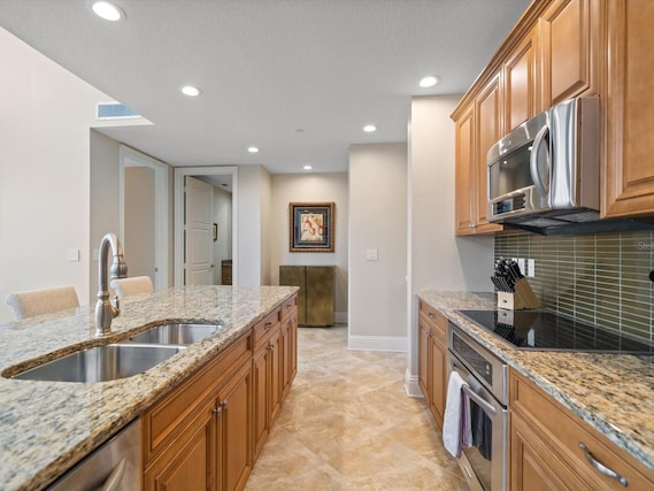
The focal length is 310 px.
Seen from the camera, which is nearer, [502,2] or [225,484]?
[225,484]

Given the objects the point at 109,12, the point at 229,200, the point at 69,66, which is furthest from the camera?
the point at 229,200

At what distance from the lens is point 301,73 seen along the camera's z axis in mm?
2236

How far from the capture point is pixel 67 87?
3.30 metres

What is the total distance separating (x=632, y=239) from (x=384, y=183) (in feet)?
8.53

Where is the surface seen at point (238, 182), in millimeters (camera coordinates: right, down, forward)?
(-1370, -971, 4776)

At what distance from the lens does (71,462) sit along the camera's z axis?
516mm

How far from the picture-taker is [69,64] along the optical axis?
6.73ft

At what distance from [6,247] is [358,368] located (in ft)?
13.4

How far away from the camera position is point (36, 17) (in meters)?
1.62

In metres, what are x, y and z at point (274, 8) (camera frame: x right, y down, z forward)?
(-0.28, -1.23, 1.62)

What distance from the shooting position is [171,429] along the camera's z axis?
852mm

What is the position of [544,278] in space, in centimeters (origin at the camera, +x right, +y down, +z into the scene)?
(132, 20, 197)

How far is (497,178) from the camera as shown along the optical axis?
5.76ft

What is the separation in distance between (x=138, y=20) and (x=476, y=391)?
2.52 metres

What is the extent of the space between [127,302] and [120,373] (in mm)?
920

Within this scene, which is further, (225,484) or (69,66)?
(69,66)

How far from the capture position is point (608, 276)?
1.46m

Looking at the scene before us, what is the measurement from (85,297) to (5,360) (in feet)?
9.24

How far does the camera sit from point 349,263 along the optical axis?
378 cm

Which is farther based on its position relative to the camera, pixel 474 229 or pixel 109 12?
pixel 474 229

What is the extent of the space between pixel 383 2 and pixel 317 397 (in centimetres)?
272

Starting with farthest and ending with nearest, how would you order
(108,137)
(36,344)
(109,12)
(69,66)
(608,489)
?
(108,137), (69,66), (109,12), (36,344), (608,489)
